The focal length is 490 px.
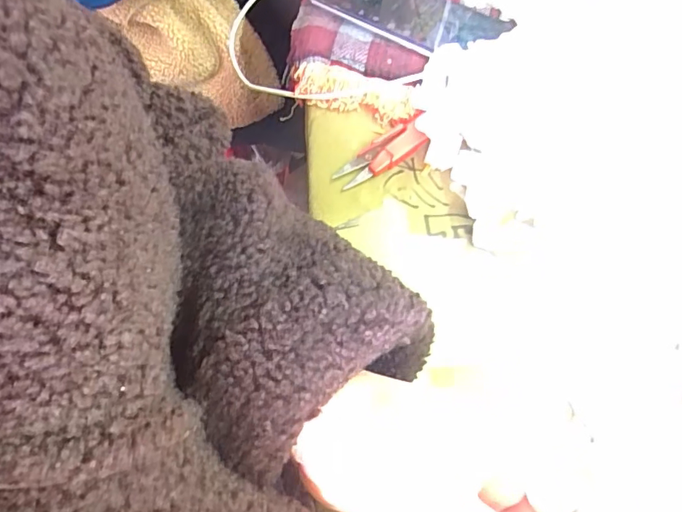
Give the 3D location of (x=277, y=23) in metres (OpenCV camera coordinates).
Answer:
(-0.093, -0.339, 0.706)

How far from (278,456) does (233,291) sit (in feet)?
0.219

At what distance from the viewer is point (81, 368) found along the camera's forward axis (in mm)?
121

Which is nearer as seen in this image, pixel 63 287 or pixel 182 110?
pixel 63 287

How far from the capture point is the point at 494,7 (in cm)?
42.2

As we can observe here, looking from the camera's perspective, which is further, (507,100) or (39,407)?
(507,100)

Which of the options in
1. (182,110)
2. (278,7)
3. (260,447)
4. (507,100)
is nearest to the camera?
(260,447)

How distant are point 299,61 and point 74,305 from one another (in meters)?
0.327

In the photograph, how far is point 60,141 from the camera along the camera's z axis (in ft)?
0.387

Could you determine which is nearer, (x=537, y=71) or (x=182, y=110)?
(x=182, y=110)

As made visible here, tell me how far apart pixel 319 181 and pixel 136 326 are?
0.229 m

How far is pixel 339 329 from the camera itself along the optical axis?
19.1cm

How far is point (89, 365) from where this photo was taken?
0.123m

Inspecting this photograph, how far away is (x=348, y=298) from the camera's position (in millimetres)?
202

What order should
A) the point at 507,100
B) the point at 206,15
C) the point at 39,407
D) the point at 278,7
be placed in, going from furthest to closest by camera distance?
the point at 278,7, the point at 206,15, the point at 507,100, the point at 39,407

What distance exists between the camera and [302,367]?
0.183 meters

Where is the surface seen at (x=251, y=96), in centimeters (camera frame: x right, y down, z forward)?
(-11.6, -20.7, 62.9)

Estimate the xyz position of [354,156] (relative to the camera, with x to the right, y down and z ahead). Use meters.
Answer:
(0.009, -0.073, 0.361)

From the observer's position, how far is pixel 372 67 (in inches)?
15.22

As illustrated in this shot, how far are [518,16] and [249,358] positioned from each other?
380mm

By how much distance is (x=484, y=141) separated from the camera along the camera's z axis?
374mm

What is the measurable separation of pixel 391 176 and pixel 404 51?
11.2 cm

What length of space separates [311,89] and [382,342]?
0.248 meters
